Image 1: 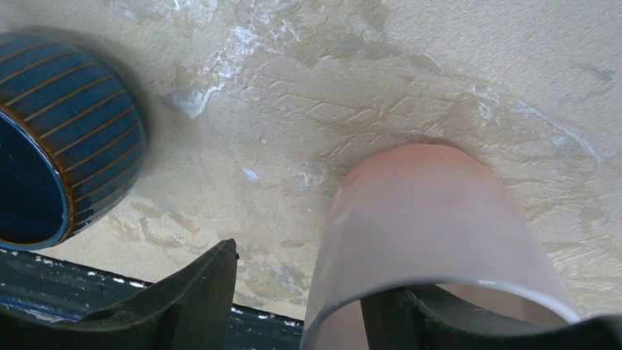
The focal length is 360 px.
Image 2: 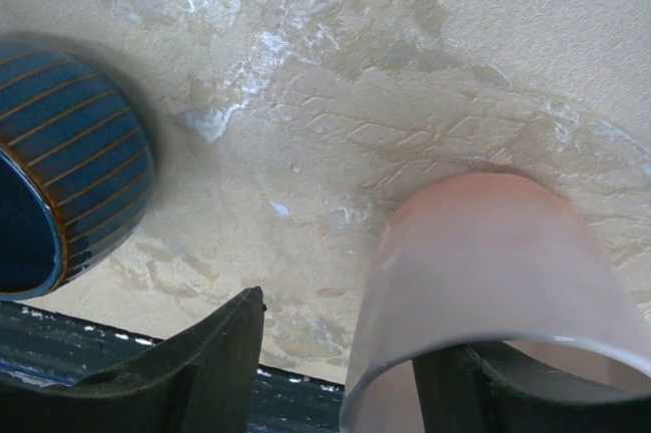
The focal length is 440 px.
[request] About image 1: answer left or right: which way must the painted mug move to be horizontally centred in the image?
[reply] Right
